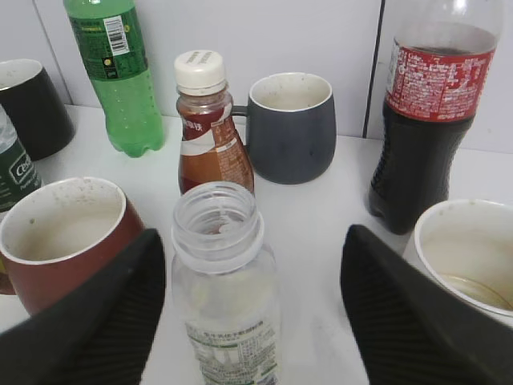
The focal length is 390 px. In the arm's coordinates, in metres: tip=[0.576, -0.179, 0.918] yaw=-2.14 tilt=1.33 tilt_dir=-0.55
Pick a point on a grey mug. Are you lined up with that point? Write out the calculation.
Grey mug: at (290, 126)
Where the gripper would land if lowered vertically: below the picture
Offset right in the picture ~ 0.030 m
Offset up in the picture ~ 0.208 m
Picture right, in the arm's axes = (cos(yaw), sin(yaw)) = (cos(-2.14), sin(-2.14)) = (-0.539, -0.842)
Picture up, in the arm's axes = (-sin(yaw), cos(yaw)) = (0.842, -0.539)
Move = offset right * picture right + offset up * picture up = 0.030 * (-0.539, -0.842) + 0.208 * (0.842, -0.539) = (0.159, -0.137) m
Target = tip + move = (0.576, -0.179) + (0.159, -0.137) = (0.735, -0.316) m
Length of the move = sqrt(0.159**2 + (-0.137)**2) = 0.210 m
Lined up (within 0.02 m)? 0.210 >= 0.02, so no
